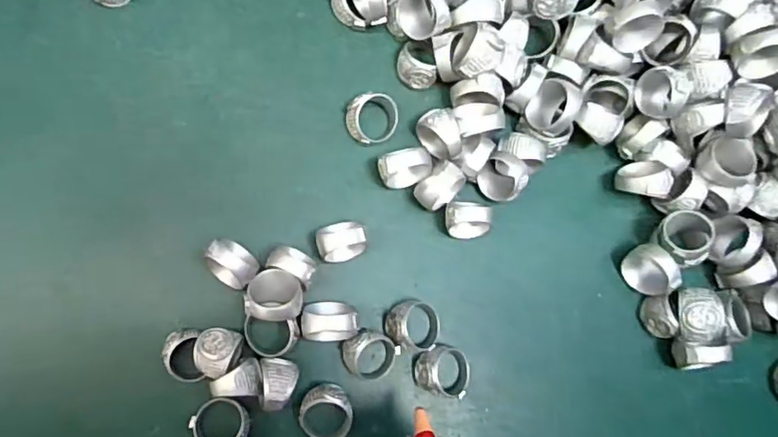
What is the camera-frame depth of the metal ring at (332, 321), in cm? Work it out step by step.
Edges: (299, 321), (357, 321)
True size across the line of sight ≈ 2.8 cm
Size in the image = 357 - 299 = 58 px
Focal length ≈ 570 px
Distance = focal length * true size / size in the image = 570 * 2.8 / 58 = 27.5 cm
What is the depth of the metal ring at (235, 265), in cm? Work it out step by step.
Edges: (208, 245), (251, 279)
True size across the line of sight ≈ 2.6 cm
Size in the image = sqrt((251 - 208)^2 + (279 - 245)^2) = 55 px
Distance = focal length * true size / size in the image = 570 * 2.6 / 55 = 26.9 cm
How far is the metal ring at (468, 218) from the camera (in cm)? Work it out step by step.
Edges: (444, 220), (492, 220)
True size across the line of sight ≈ 2.5 cm
Size in the image = 492 - 444 = 48 px
Distance = focal length * true size / size in the image = 570 * 2.5 / 48 = 29.7 cm
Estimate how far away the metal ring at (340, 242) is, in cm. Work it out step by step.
Edges: (314, 242), (367, 242)
True size across the line of sight ≈ 2.6 cm
Size in the image = 367 - 314 = 53 px
Distance = focal length * true size / size in the image = 570 * 2.6 / 53 = 28.0 cm
